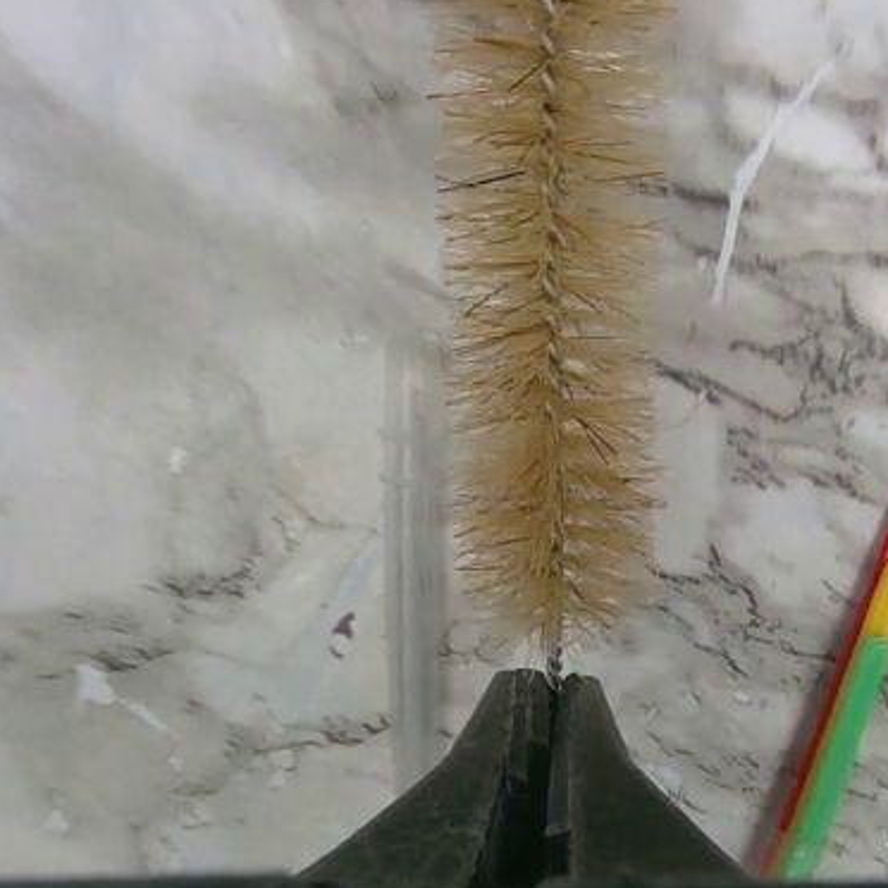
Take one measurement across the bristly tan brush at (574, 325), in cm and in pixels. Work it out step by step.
Physical size ≈ 3.0 cm
Edges: (457, 325), (643, 325)
Apparent size = 643 − 457 = 186 px
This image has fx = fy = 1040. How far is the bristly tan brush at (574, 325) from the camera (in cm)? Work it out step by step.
Distance = focal length × physical size ÷ apparent size = 1040 × 3.0 ÷ 186 = 16.8 cm
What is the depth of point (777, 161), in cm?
16.0
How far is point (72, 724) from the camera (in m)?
0.181
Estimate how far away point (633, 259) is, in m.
0.163
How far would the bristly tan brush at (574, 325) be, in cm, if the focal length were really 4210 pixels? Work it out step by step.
Distance = focal length × physical size ÷ apparent size = 4210 × 3.0 ÷ 186 = 67.9 cm
